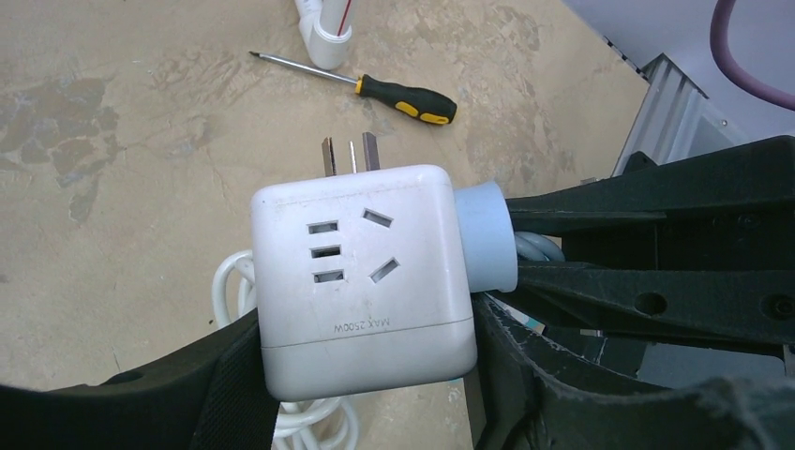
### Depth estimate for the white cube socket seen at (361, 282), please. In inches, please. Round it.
4in

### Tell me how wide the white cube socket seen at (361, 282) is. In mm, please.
54mm

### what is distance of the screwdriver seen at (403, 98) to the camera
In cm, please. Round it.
38cm

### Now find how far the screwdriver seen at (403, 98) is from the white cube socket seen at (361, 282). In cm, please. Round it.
31cm

